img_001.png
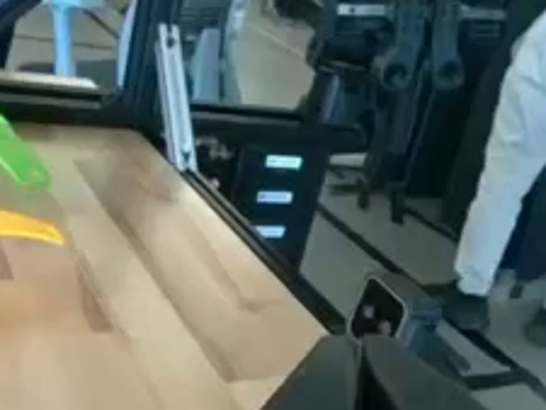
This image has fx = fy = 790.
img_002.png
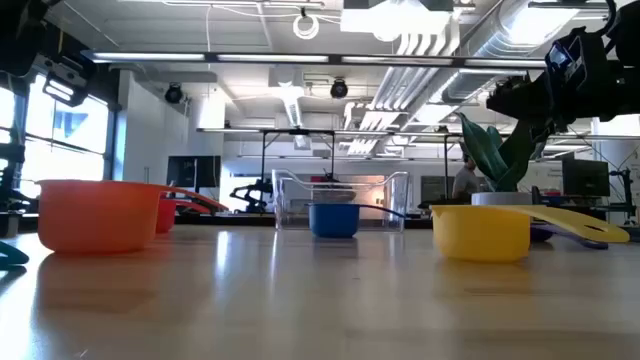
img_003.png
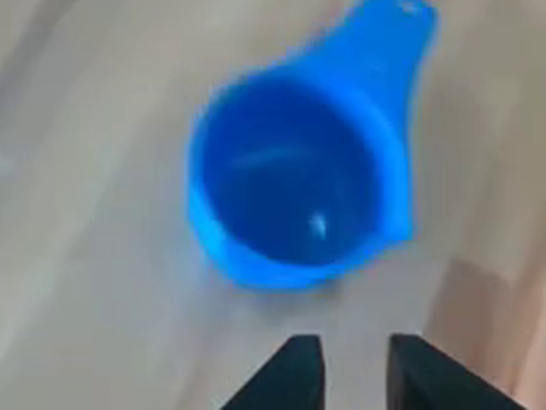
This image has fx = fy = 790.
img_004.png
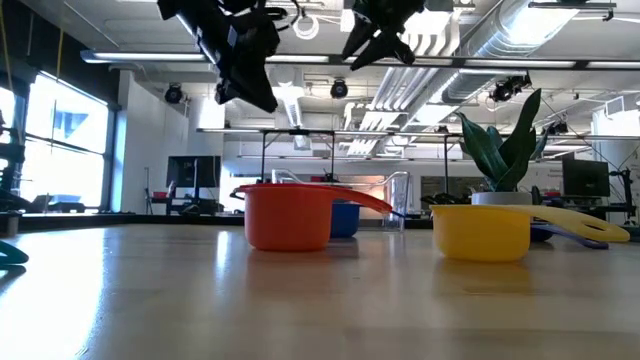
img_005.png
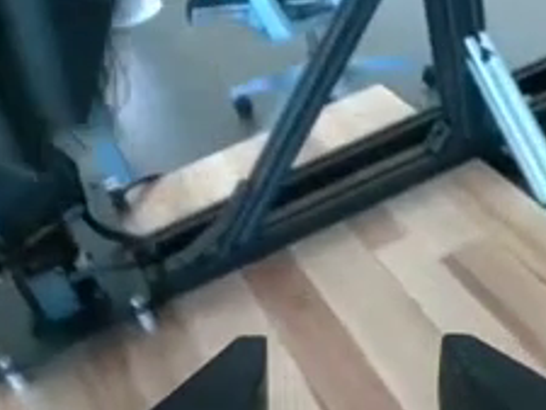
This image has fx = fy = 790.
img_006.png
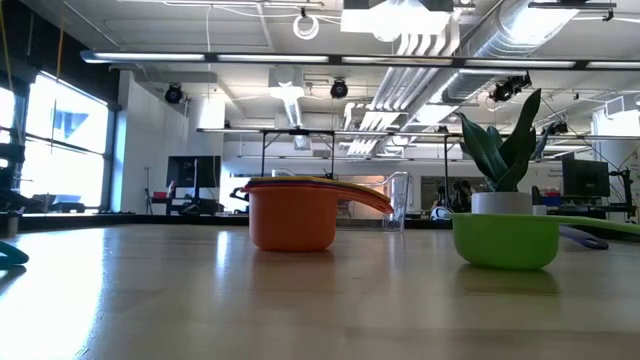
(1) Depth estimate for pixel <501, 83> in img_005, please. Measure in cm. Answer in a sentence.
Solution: Measured from the camera, pixel <501, 83> in img_005 is 61.9 cm away.
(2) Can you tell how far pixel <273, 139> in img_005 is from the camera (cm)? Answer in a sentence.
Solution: The camera sees pixel <273, 139> in img_005 at a depth of 61.5 cm.
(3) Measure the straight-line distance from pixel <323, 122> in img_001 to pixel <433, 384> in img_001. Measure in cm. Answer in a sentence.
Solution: A straight line from pixel <323, 122> in img_001 to pixel <433, 384> in img_001 would be 86.2 cm long.
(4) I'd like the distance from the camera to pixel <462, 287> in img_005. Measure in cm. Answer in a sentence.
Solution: The depth of pixel <462, 287> in img_005 is 56.1 cm.
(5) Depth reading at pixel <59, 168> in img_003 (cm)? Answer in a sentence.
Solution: The distance from the camera to pixel <59, 168> in img_003 is 30.2 cm.
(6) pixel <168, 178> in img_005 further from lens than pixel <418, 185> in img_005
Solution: yes
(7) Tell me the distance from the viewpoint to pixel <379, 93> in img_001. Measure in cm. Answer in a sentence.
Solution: Pixel <379, 93> in img_001 is at a depth of 95.8 cm.
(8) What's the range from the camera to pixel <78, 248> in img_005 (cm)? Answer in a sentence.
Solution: The distance between the lens and pixel <78, 248> in img_005 is 61.8 cm.
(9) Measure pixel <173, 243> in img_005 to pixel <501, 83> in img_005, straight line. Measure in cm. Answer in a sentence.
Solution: The segment joining pixel <173, 243> in img_005 and pixel <501, 83> in img_005 has a length of 29.7 cm.
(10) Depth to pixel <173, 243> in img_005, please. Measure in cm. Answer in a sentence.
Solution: The distance from the camera to pixel <173, 243> in img_005 is 66.4 cm.
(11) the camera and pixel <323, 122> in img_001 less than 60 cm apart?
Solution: no
